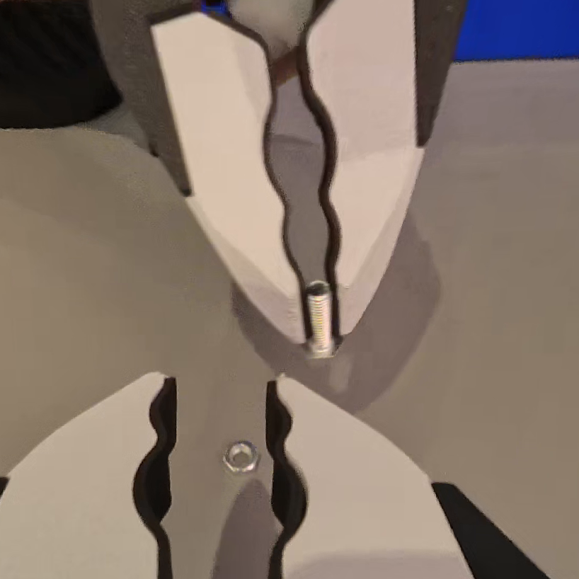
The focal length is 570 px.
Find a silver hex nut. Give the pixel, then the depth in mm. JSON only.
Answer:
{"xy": [242, 458], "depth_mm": 227}

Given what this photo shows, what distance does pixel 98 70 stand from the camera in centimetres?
38.9

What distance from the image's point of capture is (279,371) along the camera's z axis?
25.6cm

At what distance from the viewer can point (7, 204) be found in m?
0.34

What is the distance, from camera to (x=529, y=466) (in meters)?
0.23

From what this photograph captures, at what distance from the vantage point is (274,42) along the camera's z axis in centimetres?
18.5

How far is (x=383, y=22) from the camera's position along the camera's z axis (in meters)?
0.16

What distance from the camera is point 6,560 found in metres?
0.07

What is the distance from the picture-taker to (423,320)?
276 mm
